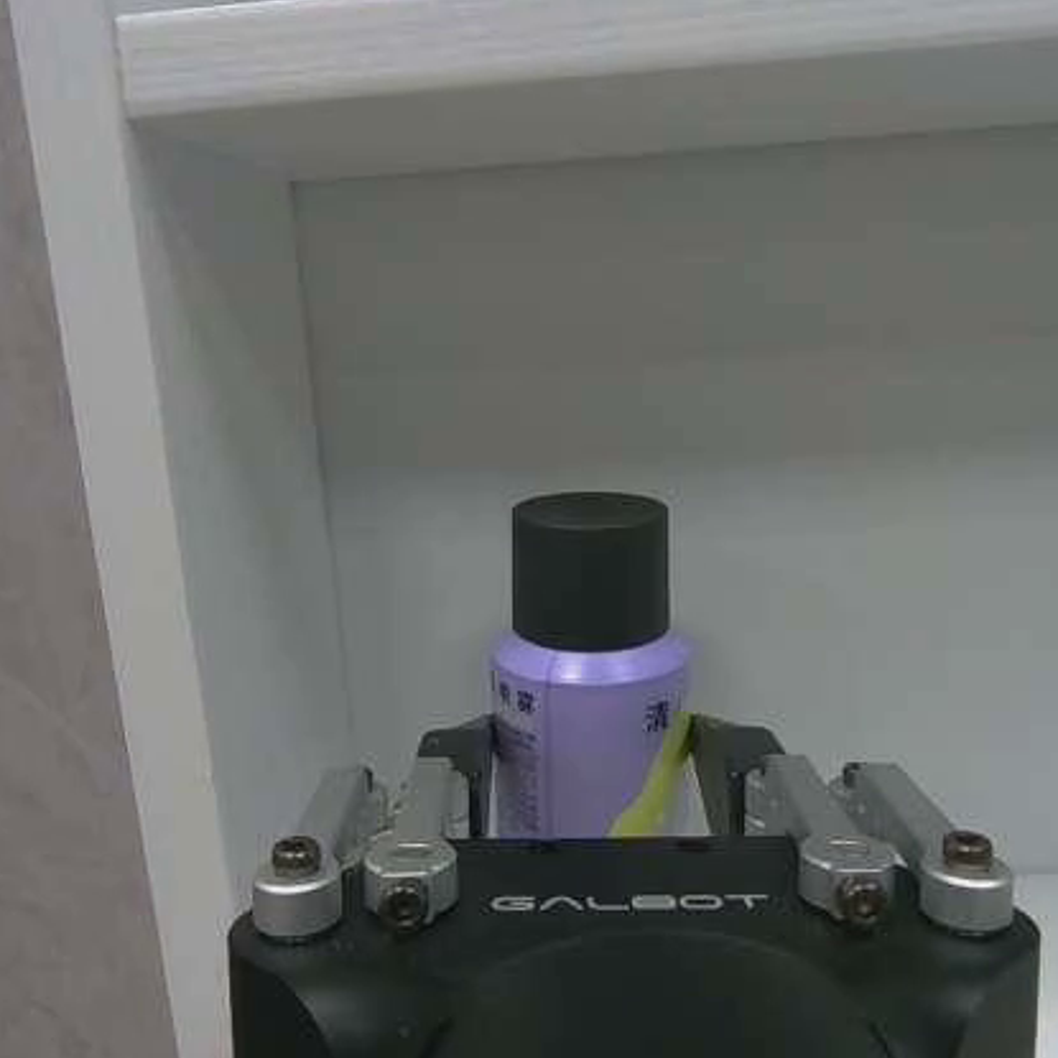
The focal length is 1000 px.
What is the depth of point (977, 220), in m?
0.254
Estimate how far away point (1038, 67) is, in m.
0.187
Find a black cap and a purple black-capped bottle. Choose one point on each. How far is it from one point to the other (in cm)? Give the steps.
Black cap: at (587, 546), depth ≈ 21.0 cm
Purple black-capped bottle: at (587, 674), depth ≈ 21.0 cm
Offset across the image ≈ 2.7 cm
Depth offset = 21.0 − 21.0 = 0.0 cm
Distance = √(offset across the image² + depth offset²) = √(2.7² + 0.0²) = 2.7 cm
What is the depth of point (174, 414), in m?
0.189
